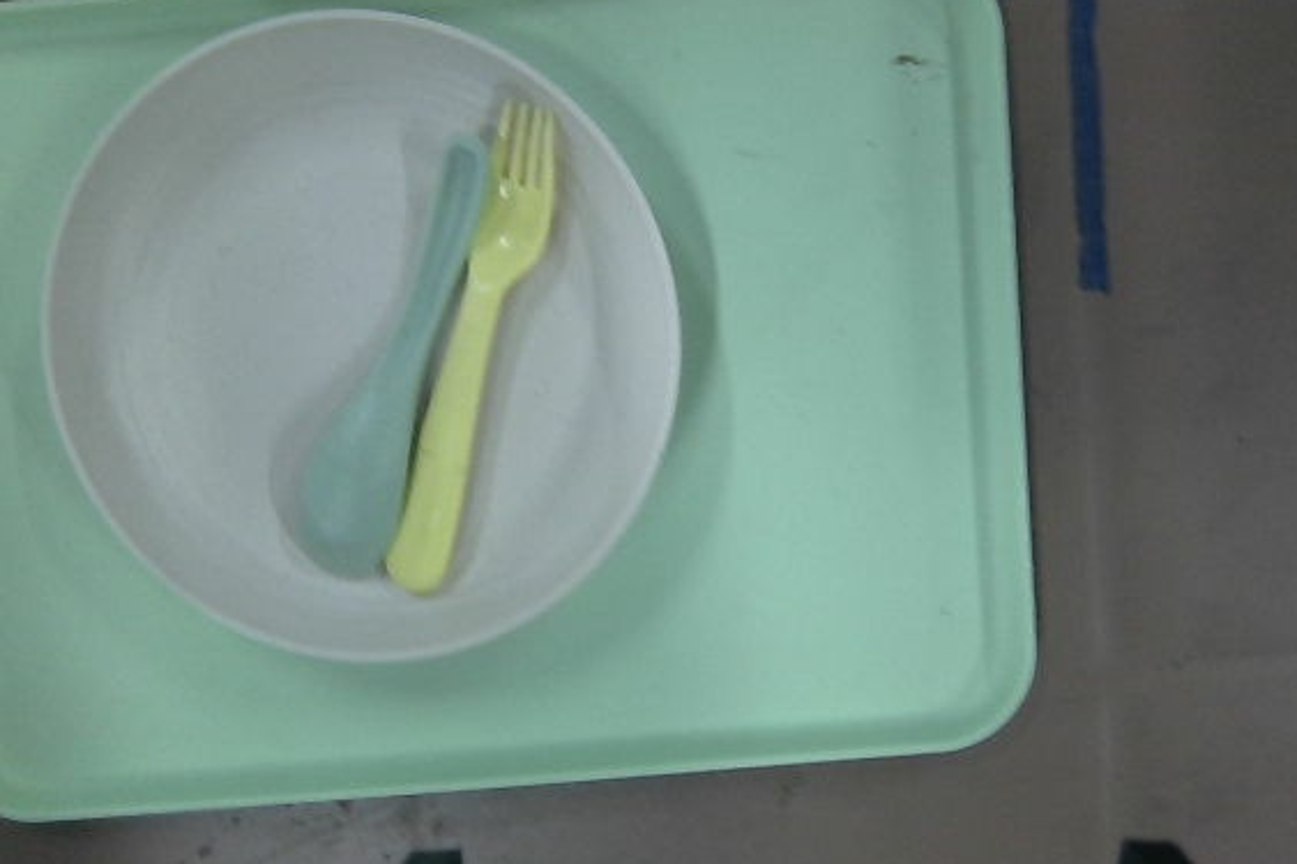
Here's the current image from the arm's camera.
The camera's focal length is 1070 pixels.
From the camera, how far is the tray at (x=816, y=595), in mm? 370 millimeters
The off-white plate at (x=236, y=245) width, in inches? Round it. 8 inches
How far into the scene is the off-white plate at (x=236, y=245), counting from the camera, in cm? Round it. 35 centimeters
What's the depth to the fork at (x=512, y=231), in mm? 344 millimeters
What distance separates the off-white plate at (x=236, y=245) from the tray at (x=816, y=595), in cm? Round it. 23 centimeters
